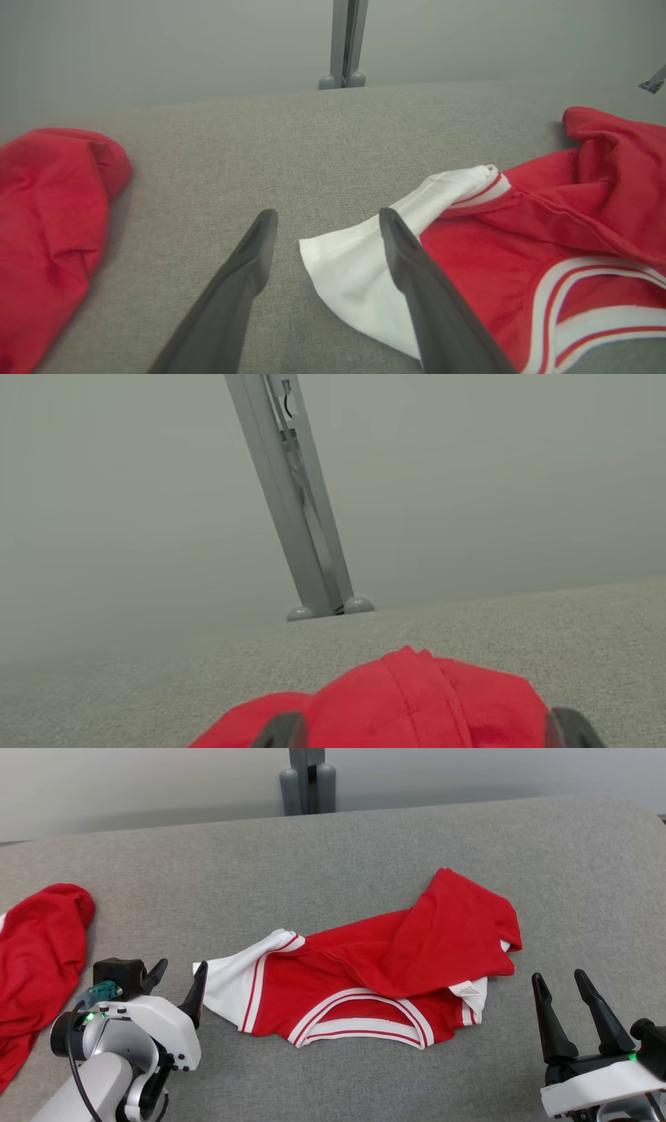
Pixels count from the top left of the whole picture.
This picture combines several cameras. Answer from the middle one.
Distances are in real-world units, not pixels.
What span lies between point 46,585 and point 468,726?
77.0 centimetres

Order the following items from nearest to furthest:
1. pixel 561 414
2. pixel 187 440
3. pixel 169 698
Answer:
1. pixel 169 698
2. pixel 561 414
3. pixel 187 440

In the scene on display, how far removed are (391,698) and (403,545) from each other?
1.620 feet

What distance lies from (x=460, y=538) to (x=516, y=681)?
0.479 meters

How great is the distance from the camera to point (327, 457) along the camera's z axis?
0.709 m

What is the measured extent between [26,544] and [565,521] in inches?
26.85

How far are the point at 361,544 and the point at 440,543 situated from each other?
0.096 m

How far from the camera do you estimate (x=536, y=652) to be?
0.349 metres

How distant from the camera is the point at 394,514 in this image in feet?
2.358

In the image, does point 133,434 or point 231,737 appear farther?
point 133,434

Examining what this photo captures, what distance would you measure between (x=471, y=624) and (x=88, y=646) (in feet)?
2.191

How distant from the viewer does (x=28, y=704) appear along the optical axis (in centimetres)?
44.4

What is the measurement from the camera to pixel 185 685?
40.9 centimetres

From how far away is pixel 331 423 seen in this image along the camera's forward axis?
693 millimetres

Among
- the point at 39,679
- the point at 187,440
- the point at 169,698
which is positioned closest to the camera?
the point at 169,698

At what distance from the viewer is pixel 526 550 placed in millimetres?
697

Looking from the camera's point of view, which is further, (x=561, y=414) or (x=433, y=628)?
(x=561, y=414)

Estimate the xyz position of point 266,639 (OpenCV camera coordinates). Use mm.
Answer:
(-51, 60, 459)

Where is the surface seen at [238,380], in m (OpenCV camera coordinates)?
(-0.097, -0.187, 0.694)

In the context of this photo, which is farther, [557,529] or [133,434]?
[133,434]

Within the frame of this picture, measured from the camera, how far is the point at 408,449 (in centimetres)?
68.2

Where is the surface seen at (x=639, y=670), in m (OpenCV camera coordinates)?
(0.171, 0.059, 0.307)

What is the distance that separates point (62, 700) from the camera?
438 millimetres
